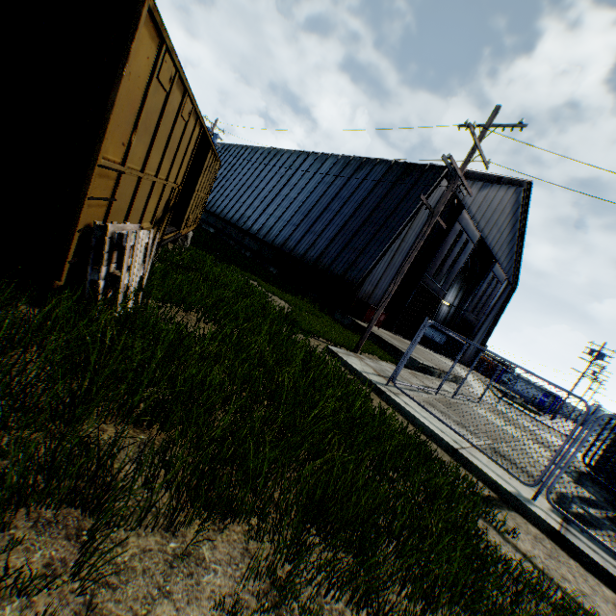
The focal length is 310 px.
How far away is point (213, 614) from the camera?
1792 mm

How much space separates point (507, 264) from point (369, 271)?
21100 mm

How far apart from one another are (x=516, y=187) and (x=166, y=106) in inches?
1176

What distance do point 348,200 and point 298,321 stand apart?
14982mm

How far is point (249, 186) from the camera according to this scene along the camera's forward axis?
108 feet

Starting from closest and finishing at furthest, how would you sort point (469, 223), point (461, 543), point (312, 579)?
point (312, 579) → point (461, 543) → point (469, 223)

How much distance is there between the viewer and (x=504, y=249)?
98.1 feet

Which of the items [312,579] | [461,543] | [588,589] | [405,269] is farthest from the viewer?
[405,269]

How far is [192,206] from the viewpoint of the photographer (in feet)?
37.1

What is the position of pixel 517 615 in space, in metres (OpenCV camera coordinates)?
(1.86, 2.73, 2.74)

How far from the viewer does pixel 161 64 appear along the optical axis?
3945mm

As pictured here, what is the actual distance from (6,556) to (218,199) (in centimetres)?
3804

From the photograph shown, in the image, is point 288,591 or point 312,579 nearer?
point 288,591

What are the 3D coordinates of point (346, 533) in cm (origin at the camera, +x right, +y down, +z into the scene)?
(34, 197, 268)

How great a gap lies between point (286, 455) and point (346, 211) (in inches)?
835

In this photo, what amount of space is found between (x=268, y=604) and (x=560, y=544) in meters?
5.93

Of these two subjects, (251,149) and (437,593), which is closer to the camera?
(437,593)

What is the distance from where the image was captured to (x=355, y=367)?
884 cm

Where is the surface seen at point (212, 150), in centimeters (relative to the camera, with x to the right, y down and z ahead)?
(-339, -557, 1090)

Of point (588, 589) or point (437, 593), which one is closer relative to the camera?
point (437, 593)

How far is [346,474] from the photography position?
3.53 m

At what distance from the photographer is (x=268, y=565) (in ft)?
6.78

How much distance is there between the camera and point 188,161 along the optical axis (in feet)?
25.7
